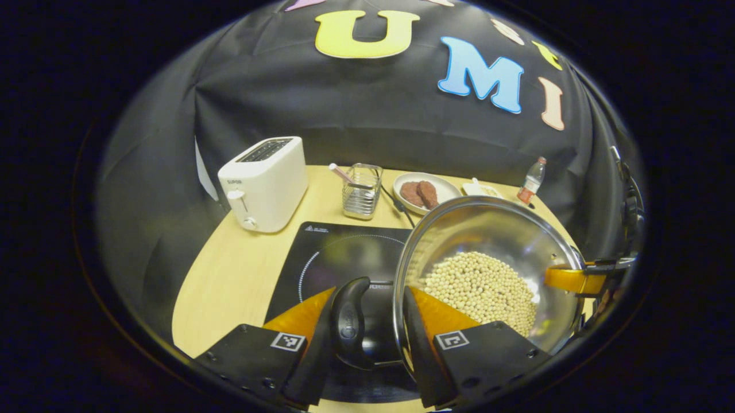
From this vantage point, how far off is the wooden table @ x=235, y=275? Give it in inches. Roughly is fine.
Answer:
It's roughly 11 inches from the lens.
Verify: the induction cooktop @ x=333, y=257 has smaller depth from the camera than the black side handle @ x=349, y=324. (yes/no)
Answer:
No
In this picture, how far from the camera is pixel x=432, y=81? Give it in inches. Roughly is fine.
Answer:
About 17 inches from the camera.
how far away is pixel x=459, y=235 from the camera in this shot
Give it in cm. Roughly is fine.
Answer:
Around 22 centimetres.
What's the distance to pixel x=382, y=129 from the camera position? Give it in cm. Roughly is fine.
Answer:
It's about 57 centimetres away.
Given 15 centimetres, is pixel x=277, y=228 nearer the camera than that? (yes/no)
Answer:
No
